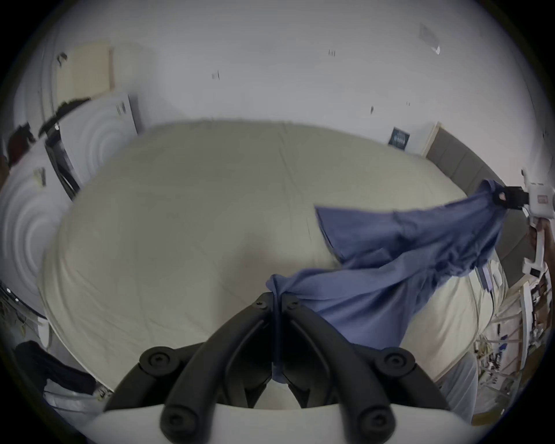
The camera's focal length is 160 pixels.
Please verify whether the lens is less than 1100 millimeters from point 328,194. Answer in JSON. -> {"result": true}
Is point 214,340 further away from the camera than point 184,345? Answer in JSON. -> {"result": false}
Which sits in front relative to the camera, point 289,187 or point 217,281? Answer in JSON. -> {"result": "point 217,281"}
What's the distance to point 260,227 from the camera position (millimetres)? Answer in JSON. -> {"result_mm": 356}
